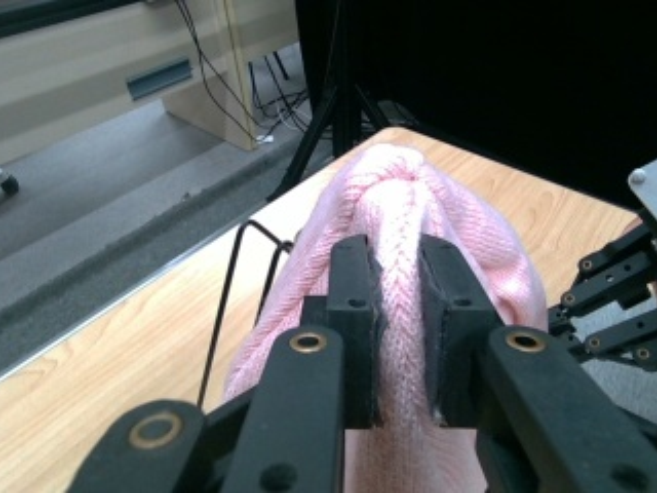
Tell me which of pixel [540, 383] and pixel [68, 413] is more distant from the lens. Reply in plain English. Comparing pixel [68, 413] and pixel [540, 383], the more distant object is pixel [68, 413].
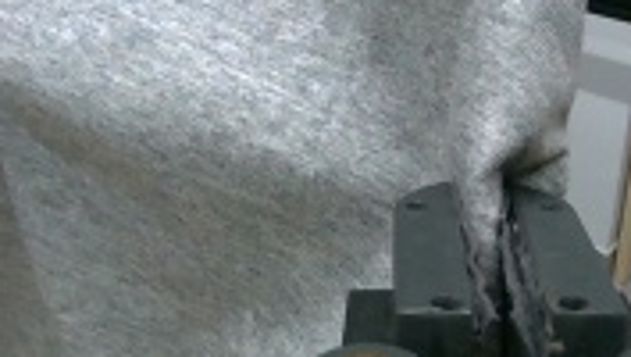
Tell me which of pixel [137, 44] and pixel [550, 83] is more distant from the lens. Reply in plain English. Comparing pixel [550, 83] and pixel [137, 44], the more distant object is pixel [137, 44].
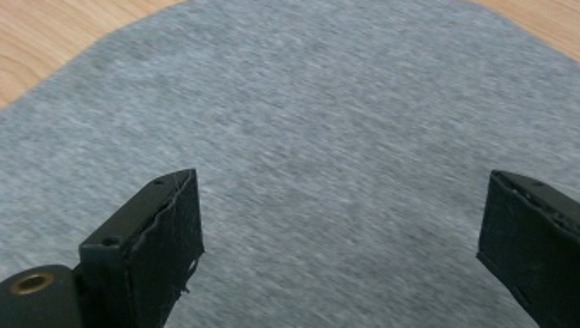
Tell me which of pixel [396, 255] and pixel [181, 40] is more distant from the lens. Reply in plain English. Comparing pixel [181, 40] and pixel [396, 255], the more distant object is pixel [181, 40].
